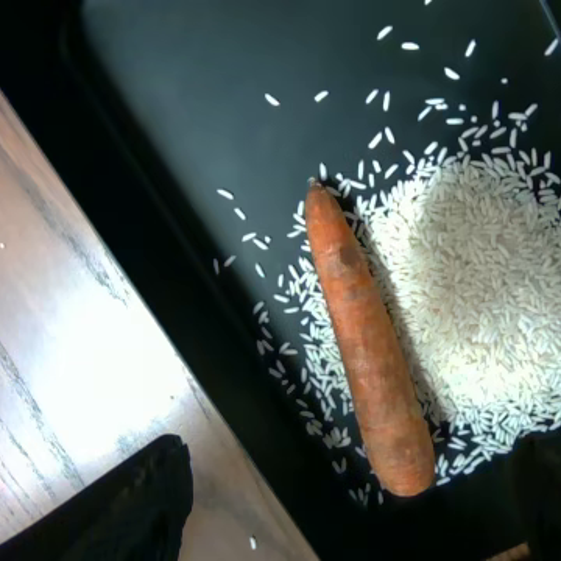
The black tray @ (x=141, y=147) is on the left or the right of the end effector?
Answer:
Left
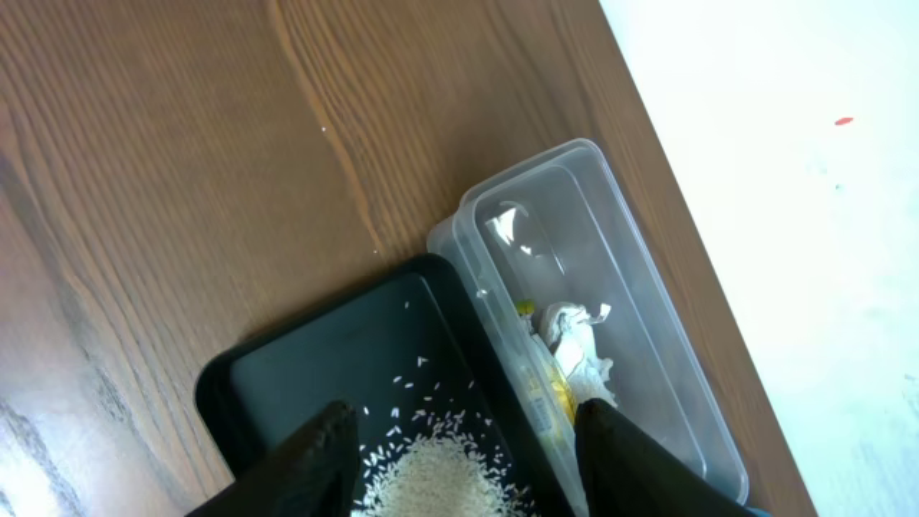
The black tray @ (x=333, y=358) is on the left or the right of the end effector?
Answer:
Left
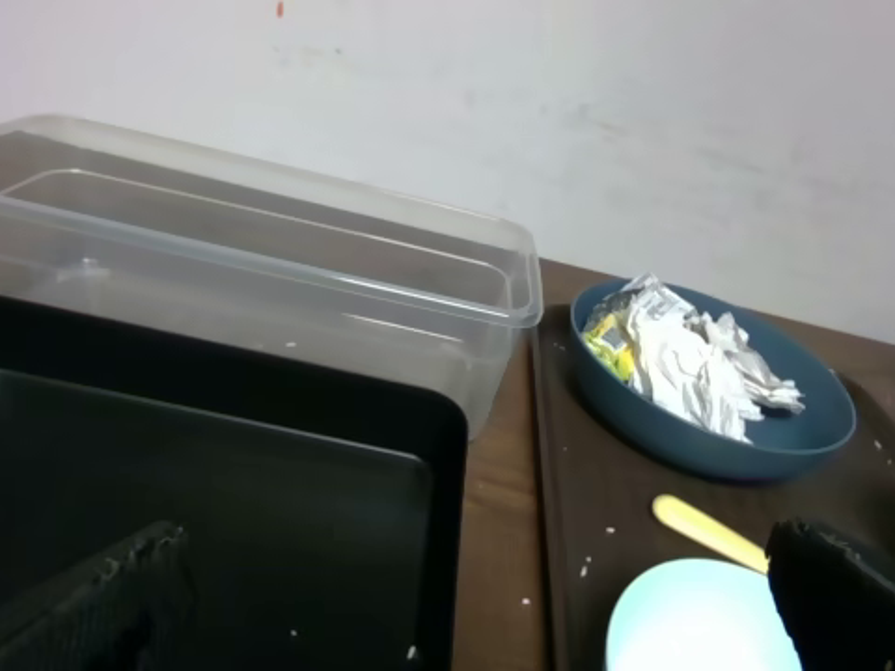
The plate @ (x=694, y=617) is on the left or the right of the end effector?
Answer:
Right
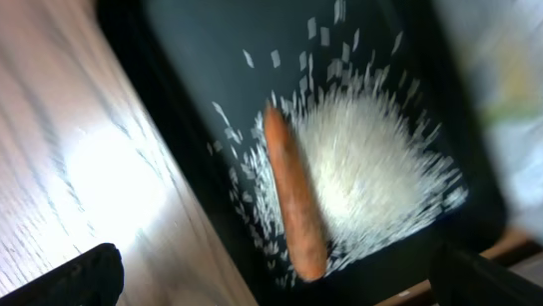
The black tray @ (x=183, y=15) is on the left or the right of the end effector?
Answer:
Left
